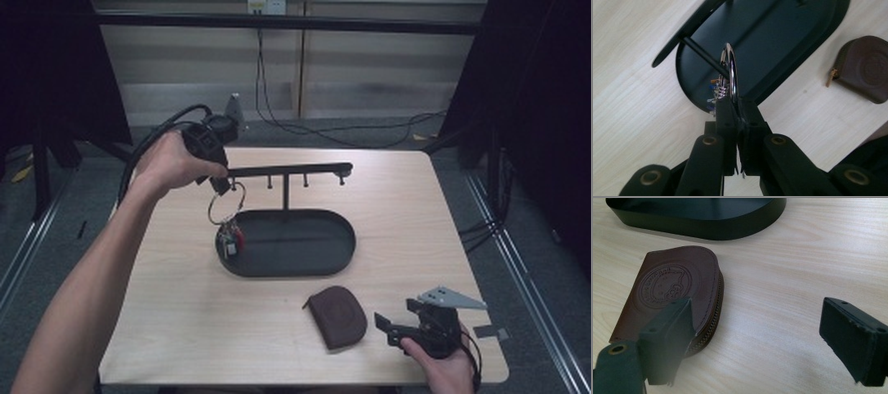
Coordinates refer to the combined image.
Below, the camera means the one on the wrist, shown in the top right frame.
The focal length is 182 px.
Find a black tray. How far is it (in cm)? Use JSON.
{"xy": [791, 38], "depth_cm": 28.9}
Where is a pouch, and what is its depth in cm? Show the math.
Pixel: (865, 67)
Edges: (857, 91), (877, 37)
Apparent size = sqrt((877 - 857)^2 + (91 - 37)^2) = 58 px
Real size ≈ 8.6 cm
Depth = focal length * real size / apparent size = 182 * 8.6 / 58 = 27.0 cm
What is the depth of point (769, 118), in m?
0.310
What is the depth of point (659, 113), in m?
0.293
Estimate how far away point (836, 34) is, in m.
0.296
